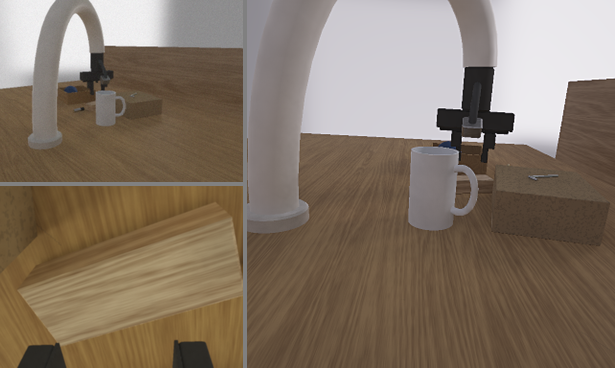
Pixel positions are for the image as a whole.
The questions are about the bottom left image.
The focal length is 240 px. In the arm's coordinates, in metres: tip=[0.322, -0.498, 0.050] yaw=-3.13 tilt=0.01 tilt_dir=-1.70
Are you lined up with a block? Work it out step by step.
Block: at (138, 276)
Spot straight below the gripper: (123, 303)
Gap right in the image ≈ 0.008 m
Gap up in the image ≈ 0.016 m
Image right, in the arm's axes = (cos(yaw), sin(yaw)) = (cos(-3.13), sin(-3.13)) = (-1.000, -0.012)
Image up, in the arm's axes = (-sin(yaw), cos(yaw)) = (0.012, -1.000)
Move = gap right · image right + gap up · image up = 0.008 · (-1.000, -0.012) + 0.016 · (0.012, -1.000) = (-0.008, -0.016) m
Target = tip + move = (0.322, -0.498) + (-0.008, -0.016) = (0.314, -0.514) m
Length of the move = √((-0.008)² + (-0.016)²) = 0.018 m
Lined up (within 0.02 m)? 0.018 < 0.02, so yes
